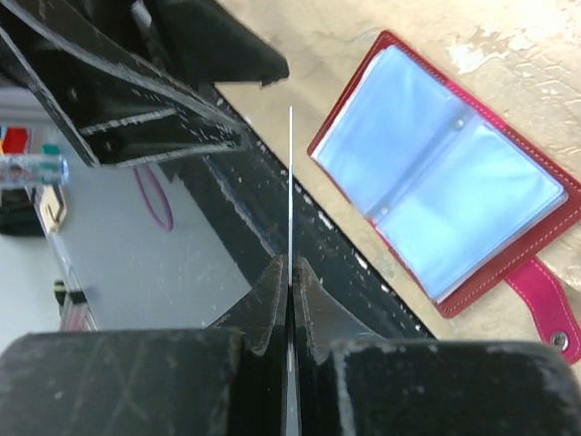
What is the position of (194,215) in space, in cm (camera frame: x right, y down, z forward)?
(-10.4, -0.3, 42.4)

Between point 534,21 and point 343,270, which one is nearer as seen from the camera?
point 534,21

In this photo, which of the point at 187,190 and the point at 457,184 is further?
the point at 187,190

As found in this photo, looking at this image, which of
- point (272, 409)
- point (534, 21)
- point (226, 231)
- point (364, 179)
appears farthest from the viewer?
point (226, 231)

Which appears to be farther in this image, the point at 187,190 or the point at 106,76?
the point at 187,190

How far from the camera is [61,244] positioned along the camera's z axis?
2.561 feet

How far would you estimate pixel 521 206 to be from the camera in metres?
0.197

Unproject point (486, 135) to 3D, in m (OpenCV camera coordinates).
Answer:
(0.106, -0.045, 0.209)

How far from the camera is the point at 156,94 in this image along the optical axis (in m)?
0.172

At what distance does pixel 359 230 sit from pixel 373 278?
3.6 centimetres

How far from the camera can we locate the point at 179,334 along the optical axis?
34mm

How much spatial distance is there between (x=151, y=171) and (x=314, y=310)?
0.438 m

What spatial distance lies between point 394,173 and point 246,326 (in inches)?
7.50

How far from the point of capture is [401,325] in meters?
0.264

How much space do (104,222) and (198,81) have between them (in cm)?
44.6

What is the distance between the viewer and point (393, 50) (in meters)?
0.240

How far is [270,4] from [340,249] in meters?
0.209

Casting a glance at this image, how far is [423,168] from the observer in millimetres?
234

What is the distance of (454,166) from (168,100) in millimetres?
157

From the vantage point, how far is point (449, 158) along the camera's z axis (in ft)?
0.731

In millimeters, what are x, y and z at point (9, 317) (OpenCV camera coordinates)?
(-1619, 573, 2244)

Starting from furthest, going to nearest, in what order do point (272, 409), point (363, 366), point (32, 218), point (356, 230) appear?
point (32, 218), point (356, 230), point (272, 409), point (363, 366)

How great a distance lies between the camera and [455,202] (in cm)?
22.2
